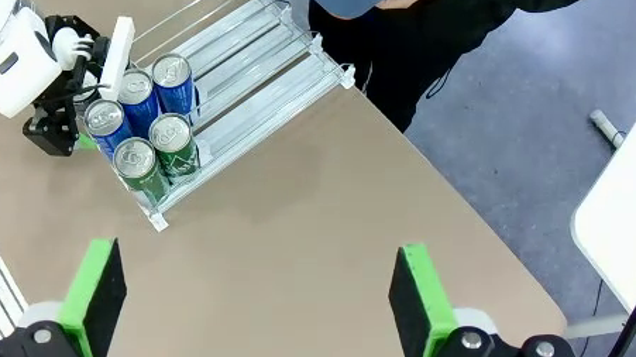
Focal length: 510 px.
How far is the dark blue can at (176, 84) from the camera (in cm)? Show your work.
Real size: about 4.9 cm
Opposite edges: (156, 91), (193, 79)
Size in pixels = sqrt((193 - 156)^2 + (91 - 79)^2) = 39 px
Distance = focal length * real size / size in pixels = 510 * 4.9 / 39 = 64.1 cm
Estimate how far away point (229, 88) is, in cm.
78.7
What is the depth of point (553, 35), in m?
1.928
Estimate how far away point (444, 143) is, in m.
1.727
